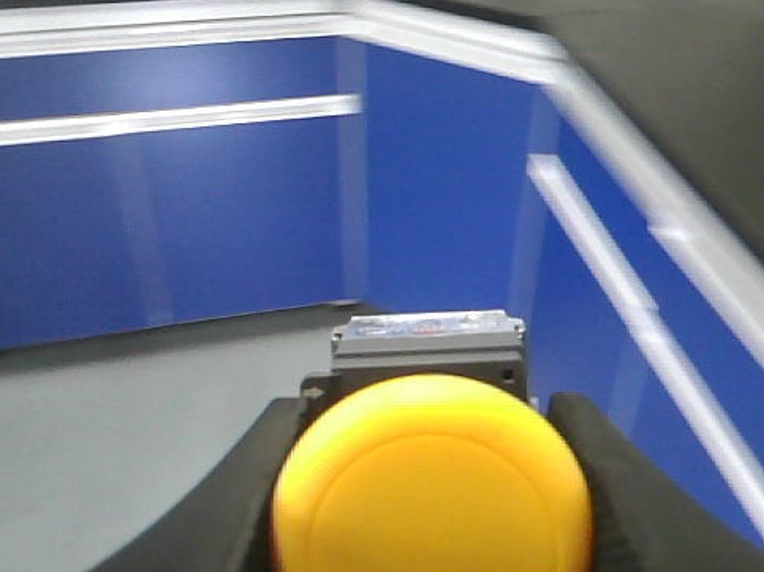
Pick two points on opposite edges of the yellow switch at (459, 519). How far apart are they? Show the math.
Real size ~ 3.5 cm
Edges: (272, 519), (592, 519)
Size in pixels = 592 - 272 = 320 px
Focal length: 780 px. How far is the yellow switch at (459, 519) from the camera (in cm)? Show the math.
Depth = focal length * real size / size in pixels = 780 * 3.5 / 320 = 8.5 cm
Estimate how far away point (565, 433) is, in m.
0.10
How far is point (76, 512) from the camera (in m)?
1.43
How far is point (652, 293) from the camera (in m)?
0.92
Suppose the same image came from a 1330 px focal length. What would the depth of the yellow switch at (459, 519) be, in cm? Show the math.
Depth = focal length * real size / size in pixels = 1330 * 3.5 / 320 = 14.5 cm
